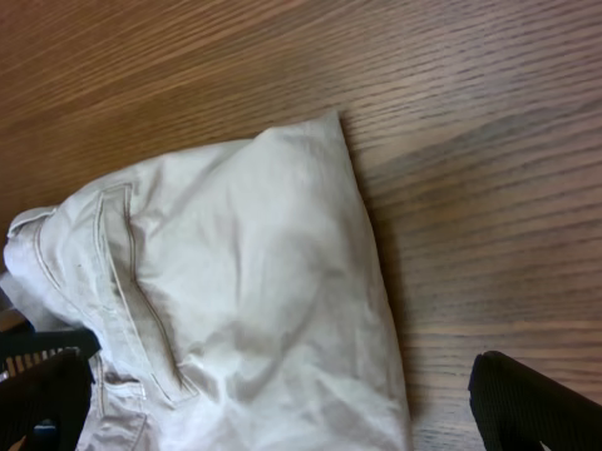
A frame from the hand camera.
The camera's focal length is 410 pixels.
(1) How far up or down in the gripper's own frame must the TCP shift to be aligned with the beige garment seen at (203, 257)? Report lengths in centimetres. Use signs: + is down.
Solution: 6.4
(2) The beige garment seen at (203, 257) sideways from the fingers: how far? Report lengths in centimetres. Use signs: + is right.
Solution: -5.2
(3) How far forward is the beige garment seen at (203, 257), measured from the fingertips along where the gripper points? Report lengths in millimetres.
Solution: 168
